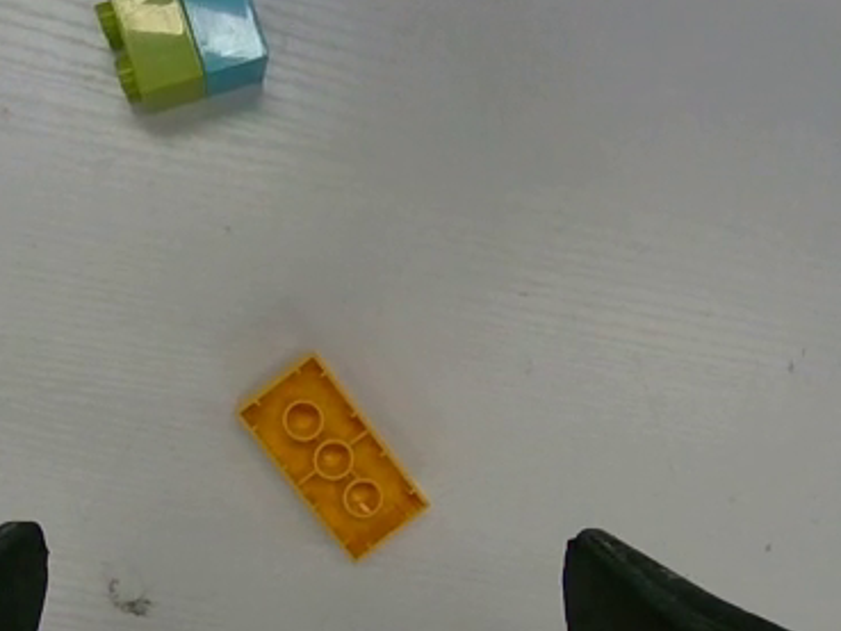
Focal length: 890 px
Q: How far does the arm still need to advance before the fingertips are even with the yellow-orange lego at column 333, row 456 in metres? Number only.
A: 0.097
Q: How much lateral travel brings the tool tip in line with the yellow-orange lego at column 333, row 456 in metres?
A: 0.006 right
